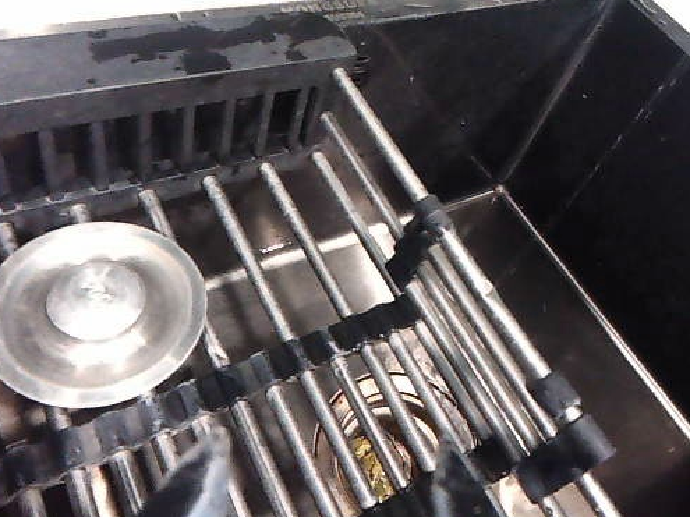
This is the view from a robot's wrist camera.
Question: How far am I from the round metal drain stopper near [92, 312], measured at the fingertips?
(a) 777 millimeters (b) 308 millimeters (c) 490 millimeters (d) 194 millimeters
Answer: (d) 194 millimeters

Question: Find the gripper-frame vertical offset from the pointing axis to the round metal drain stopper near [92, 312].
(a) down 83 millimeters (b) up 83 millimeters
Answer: (a) down 83 millimeters

